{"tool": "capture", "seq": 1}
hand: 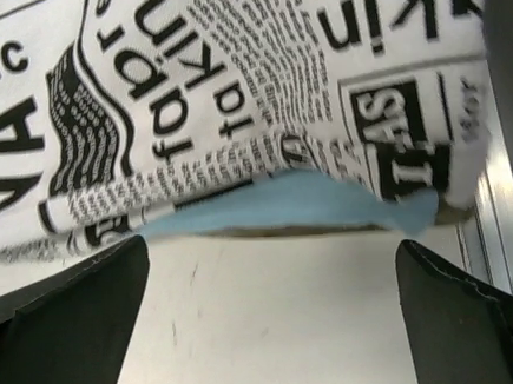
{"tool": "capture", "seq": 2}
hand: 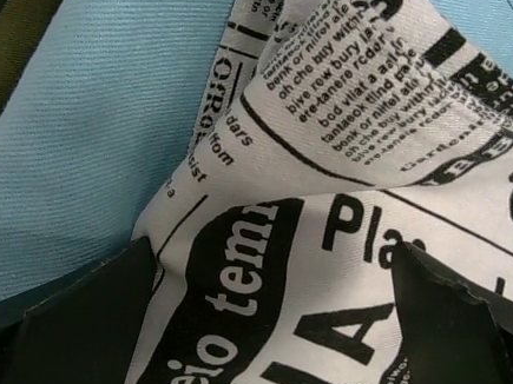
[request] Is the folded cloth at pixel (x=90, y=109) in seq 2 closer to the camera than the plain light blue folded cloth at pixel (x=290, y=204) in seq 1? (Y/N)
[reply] Y.
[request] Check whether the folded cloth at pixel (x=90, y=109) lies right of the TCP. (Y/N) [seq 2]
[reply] N.
